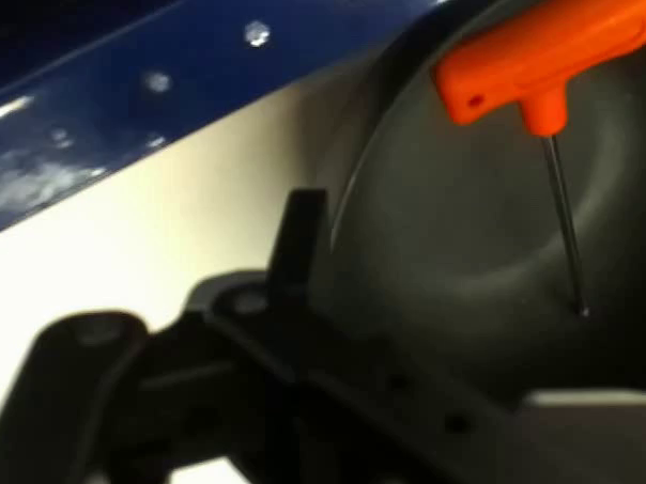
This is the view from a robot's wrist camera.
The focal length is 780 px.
How far away does the surface at <106, 453> sit from the point where this was shot? [cm] Leave out the unit.
9.4
Tell me which of the surface at <437, 178> and the surface at <215, 94> sits nearer to the lens.
surface at <215, 94>
How far off is the surface at <642, 420> from whoever took this picture? [cm] Leave out the unit.
8.7
Measure the surface at <437, 178> to the surface at <215, 94>, straight line. [cm] Leave out the unit.
12.0
Which one's nearer, the surface at <79, 222> or the surface at <73, 408>?
surface at <73, 408>
What's the camera depth reading for the surface at <168, 421>? [cm] Leave out the unit.
10.9
Estimate the true distance between the surface at <168, 421> and the surface at <79, 222>. [cm] Leave out the unit.
17.3
